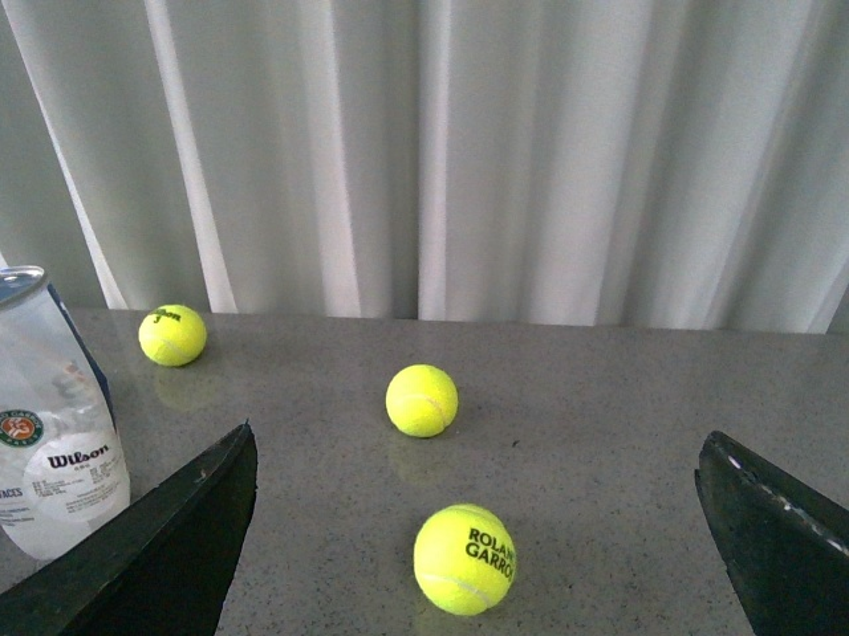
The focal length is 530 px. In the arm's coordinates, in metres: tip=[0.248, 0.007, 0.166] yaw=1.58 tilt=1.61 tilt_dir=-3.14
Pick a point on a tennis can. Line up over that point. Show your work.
Tennis can: pixel (53, 412)
Going straight down, the gripper lands: below the picture
Gap right in the picture ≈ -0.239 m
Gap up in the picture ≈ 0.180 m
Picture right, in the arm's axes = (cos(yaw), sin(yaw)) = (cos(1.58), sin(1.58)) = (-0.009, 1.000)
Picture up, in the arm's axes = (-sin(yaw), cos(yaw)) = (-1.000, -0.009)
Move = gap right * picture right + gap up * picture up = -0.239 * (-0.009, 1.000) + 0.180 * (-1.000, -0.009) = (-0.178, -0.241) m
Target = tip + move = (0.248, 0.007) + (-0.178, -0.241) = (0.070, -0.234) m
Distance to move = sqrt((-0.178)^2 + (-0.241)^2) = 0.300 m
Lined up already (within 0.02 m)? 0.300 >= 0.02, so no
